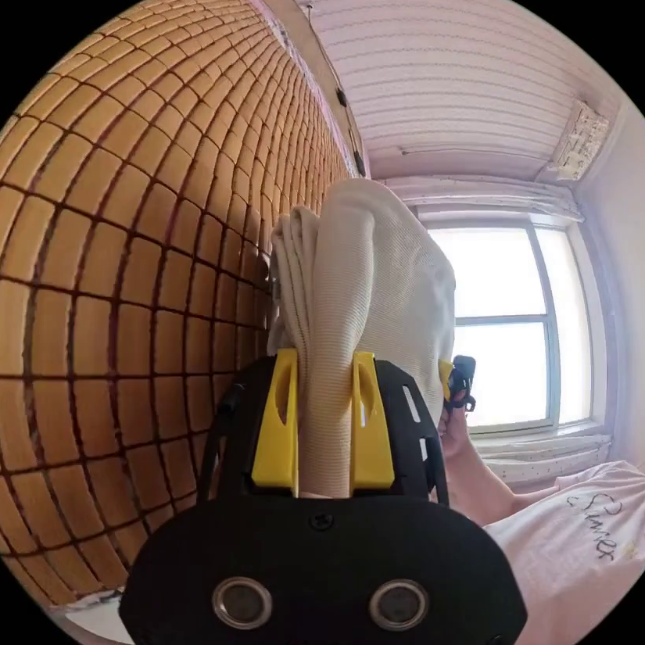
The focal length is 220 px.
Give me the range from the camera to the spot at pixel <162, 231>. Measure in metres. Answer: 0.108 metres
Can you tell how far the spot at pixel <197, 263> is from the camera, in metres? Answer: 0.135 metres
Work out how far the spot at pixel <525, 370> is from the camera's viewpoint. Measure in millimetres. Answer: 1441 millimetres
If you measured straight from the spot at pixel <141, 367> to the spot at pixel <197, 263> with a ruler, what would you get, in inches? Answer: 3.0 inches
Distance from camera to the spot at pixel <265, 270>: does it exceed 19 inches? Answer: nope
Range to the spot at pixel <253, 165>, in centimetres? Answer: 20.8 centimetres
